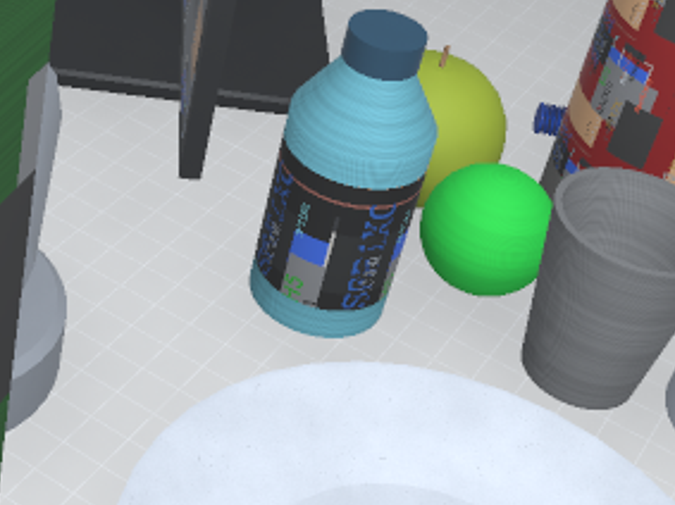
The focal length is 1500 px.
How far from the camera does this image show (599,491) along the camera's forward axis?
1.856 ft

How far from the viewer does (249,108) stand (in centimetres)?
73.5

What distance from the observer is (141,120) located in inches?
28.03

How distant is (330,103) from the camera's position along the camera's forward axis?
1.857 feet
